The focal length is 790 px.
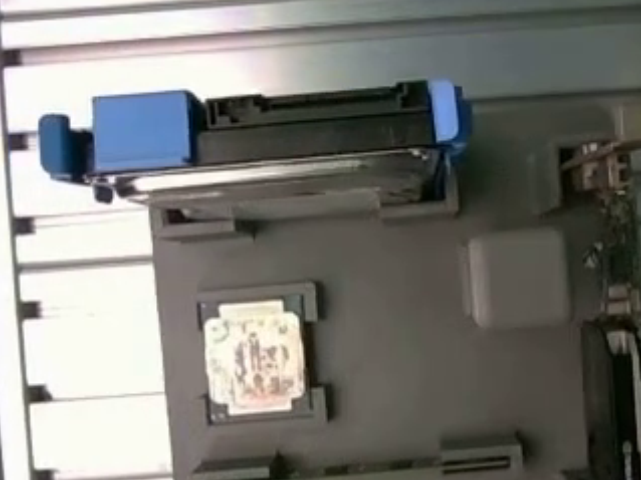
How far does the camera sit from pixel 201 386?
14.59 inches

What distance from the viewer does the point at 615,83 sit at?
1.189 ft

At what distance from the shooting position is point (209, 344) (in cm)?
35.7

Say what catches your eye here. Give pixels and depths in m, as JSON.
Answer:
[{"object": "holder", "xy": [404, 366], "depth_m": 0.360}, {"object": "ram", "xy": [352, 470], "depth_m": 0.353}, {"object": "processor", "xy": [258, 358], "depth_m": 0.355}]

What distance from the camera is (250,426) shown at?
35.7 centimetres

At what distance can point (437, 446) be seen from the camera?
1.170 ft

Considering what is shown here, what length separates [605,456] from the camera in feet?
0.962

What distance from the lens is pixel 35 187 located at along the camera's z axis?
39.2 cm

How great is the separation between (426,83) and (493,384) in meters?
0.183

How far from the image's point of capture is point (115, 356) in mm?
385

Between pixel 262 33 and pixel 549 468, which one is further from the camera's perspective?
pixel 262 33

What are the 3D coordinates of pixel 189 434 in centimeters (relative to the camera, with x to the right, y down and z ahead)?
(-5.9, 9.0, 37.1)

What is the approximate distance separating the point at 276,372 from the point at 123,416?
8.2 cm

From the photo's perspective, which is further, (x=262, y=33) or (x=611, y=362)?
(x=262, y=33)

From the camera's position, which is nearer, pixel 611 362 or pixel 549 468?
pixel 611 362

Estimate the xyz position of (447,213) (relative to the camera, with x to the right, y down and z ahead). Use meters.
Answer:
(0.053, -0.011, 0.329)

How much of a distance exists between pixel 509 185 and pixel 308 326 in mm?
113

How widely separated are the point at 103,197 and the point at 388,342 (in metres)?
0.158
